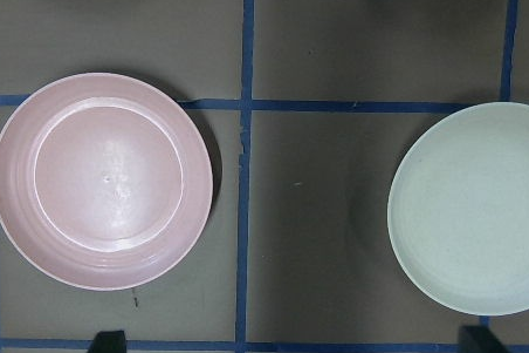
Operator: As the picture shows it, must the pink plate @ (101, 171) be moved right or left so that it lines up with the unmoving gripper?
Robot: Right
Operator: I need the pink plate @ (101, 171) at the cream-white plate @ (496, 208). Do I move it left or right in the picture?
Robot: Right
